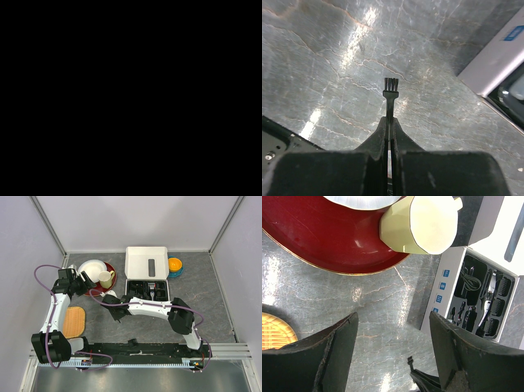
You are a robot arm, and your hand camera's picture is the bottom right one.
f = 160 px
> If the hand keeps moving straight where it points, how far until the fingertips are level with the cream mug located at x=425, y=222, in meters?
0.113
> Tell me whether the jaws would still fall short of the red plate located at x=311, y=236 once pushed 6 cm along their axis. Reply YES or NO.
YES
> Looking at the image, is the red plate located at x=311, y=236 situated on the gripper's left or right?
left
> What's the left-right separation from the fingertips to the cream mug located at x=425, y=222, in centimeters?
right: 4.0
